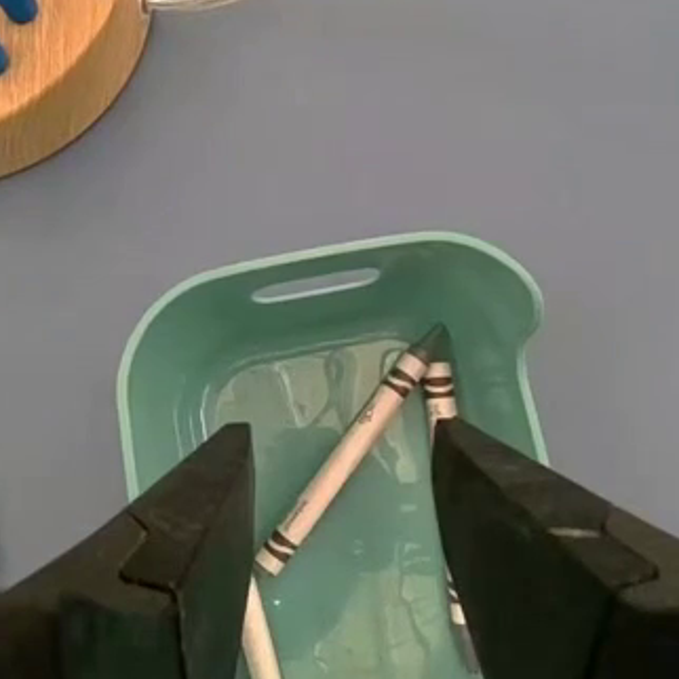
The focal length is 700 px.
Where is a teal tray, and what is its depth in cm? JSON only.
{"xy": [266, 342], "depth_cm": 21.8}
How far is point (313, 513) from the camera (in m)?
0.21
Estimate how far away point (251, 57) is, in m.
0.24
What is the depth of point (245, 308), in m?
0.19
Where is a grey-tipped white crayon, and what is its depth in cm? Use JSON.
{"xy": [401, 378], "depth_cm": 21.5}
